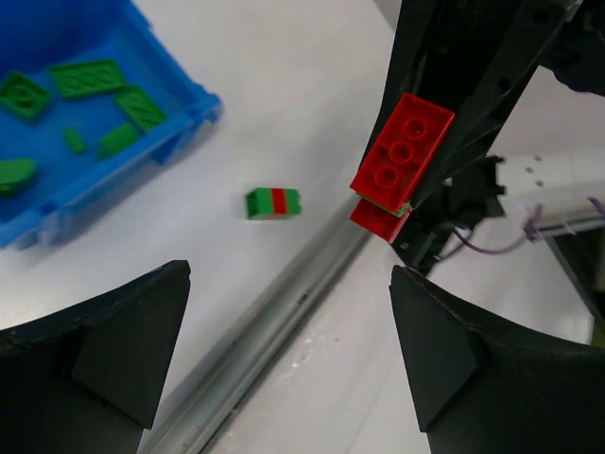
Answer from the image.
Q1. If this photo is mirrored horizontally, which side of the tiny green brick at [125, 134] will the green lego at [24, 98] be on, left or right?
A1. right

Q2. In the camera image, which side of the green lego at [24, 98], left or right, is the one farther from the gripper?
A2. left

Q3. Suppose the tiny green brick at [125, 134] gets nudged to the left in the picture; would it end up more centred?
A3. no

